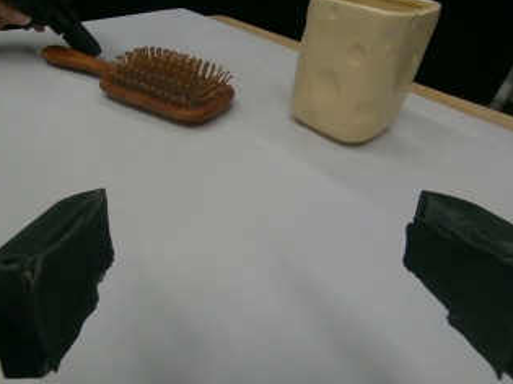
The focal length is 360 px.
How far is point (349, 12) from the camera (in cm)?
25.6
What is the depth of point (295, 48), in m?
0.540
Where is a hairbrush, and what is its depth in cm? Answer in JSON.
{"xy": [155, 78], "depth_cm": 33.0}
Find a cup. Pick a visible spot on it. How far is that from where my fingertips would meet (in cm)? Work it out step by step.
Where the fingertips would meet: pixel (250, 209), depth ≈ 11.2 cm
Cup: pixel (368, 30), depth ≈ 25.1 cm
Ahead = object depth − fingertip depth = 25.1 − 11.2 = 13.9 cm
Right of the fingertips ≈ 9.6 cm
Down from the fingertips ≈ -12.0 cm
Total distance = √(ahead² + right² + down²) = √(13.9² + 9.6² + (-12.0)²) = 20.7 cm
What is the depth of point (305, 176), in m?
0.276
